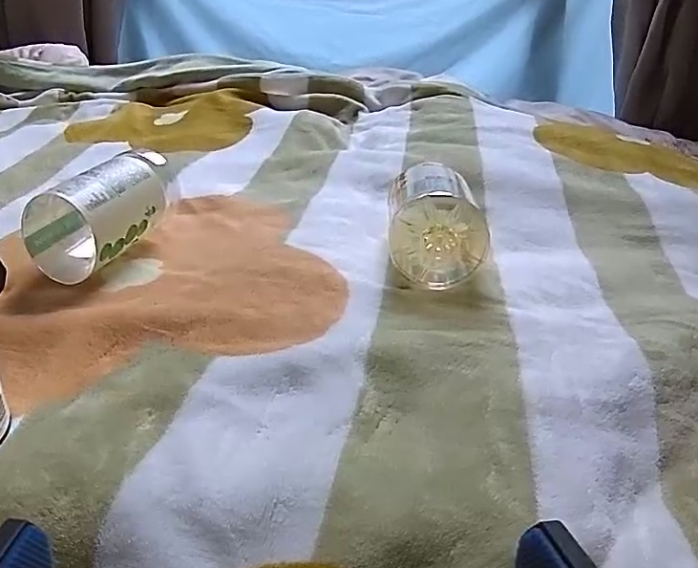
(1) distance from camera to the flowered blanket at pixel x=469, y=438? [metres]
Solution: 0.215 m.
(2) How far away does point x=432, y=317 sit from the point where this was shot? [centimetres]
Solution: 30.9 cm.
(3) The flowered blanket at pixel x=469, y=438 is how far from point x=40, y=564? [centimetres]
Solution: 16.0 cm.
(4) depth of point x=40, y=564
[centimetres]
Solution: 9.6 cm.
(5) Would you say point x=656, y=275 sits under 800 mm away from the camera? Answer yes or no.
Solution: Yes.
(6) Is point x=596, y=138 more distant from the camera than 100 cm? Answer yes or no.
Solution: No.
